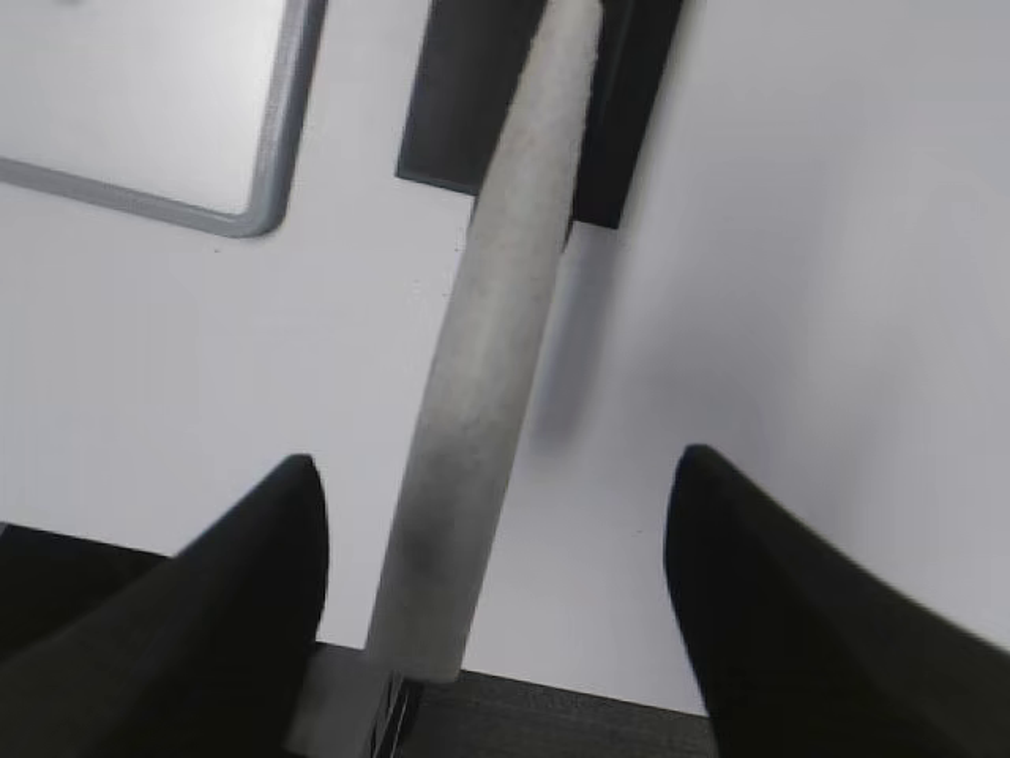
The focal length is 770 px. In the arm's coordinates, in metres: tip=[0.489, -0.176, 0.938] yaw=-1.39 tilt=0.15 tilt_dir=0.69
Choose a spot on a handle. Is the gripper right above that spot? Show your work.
Handle: pixel (497, 308)
Going straight down, the gripper lands at: (503, 486)
Error right in the image ≈ -0.002 m
Error up in the image ≈ 0.030 m
Image right, in the arm's axes = (cos(yaw), sin(yaw)) = (cos(-1.39), sin(-1.39)) = (0.180, -0.984)
Image up, in the arm's axes = (-sin(yaw), cos(yaw)) = (0.984, 0.180)
Move = error right × image right + error up × image up = -0.002 × (0.180, -0.984) + 0.030 × (0.984, 0.180) = (0.029, 0.007) m
New position = tip + move = (0.489, -0.176) + (0.029, 0.007) = (0.518, -0.169) m
Length of the move = √(0.029² + 0.007²) = 0.030 m
Lined up (within 0.02 m)? 0.030 ≥ 0.02, so no
